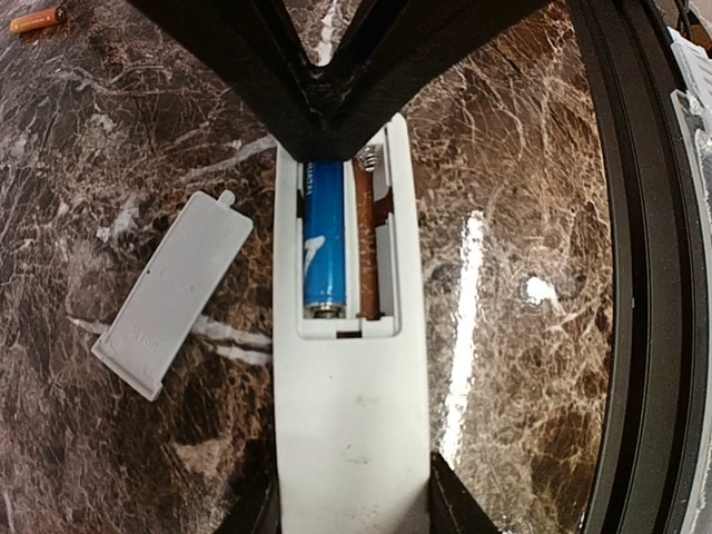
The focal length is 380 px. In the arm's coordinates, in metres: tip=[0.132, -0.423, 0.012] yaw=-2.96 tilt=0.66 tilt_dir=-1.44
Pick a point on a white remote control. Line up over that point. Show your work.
White remote control: at (352, 423)
Going straight down, the gripper lands at: (356, 470)
Error right in the image ≈ -0.001 m
Error up in the image ≈ 0.015 m
Image right, in the arm's axes = (cos(yaw), sin(yaw)) = (cos(-2.96), sin(-2.96)) = (-0.984, -0.181)
Image up, in the arm's axes = (-sin(yaw), cos(yaw)) = (0.181, -0.984)
Move = error right × image right + error up × image up = -0.001 × (-0.984, -0.181) + 0.015 × (0.181, -0.984) = (0.004, -0.015) m
New position = tip + move = (0.132, -0.423) + (0.004, -0.015) = (0.136, -0.438) m
Length of the move = √(0.004² + (-0.015)²) = 0.016 m
Lined up before moving (within 0.02 m)? 0.016 < 0.02, so yes
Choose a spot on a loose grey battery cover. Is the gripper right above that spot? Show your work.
Loose grey battery cover: at (174, 290)
Going straight down, the gripper lands at: (356, 470)
Error right in the image ≈ -0.053 m
Error up in the image ≈ 0.049 m
Image right, in the arm's axes = (cos(yaw), sin(yaw)) = (cos(-2.96), sin(-2.96)) = (-0.984, -0.181)
Image up, in the arm's axes = (-sin(yaw), cos(yaw)) = (0.181, -0.984)
Move = error right × image right + error up × image up = -0.053 × (-0.984, -0.181) + 0.049 × (0.181, -0.984) = (0.061, -0.039) m
New position = tip + move = (0.132, -0.423) + (0.061, -0.039) = (0.193, -0.462) m
Length of the move = √(0.061² + (-0.039)²) = 0.072 m
Lined up (within 0.02 m)? 0.072 ≥ 0.02, so no
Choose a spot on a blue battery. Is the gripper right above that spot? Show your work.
Blue battery: at (326, 238)
Going straight down, the gripper lands at: (356, 470)
Error right in the image ≈ -0.006 m
Error up in the image ≈ 0.059 m
Image right, in the arm's axes = (cos(yaw), sin(yaw)) = (cos(-2.96), sin(-2.96)) = (-0.984, -0.181)
Image up, in the arm's axes = (-sin(yaw), cos(yaw)) = (0.181, -0.984)
Move = error right × image right + error up × image up = -0.006 × (-0.984, -0.181) + 0.059 × (0.181, -0.984) = (0.017, -0.057) m
New position = tip + move = (0.132, -0.423) + (0.017, -0.057) = (0.149, -0.480) m
Length of the move = √(0.017² + (-0.057)²) = 0.059 m
Lined up (within 0.02 m)? 0.059 ≥ 0.02, so no
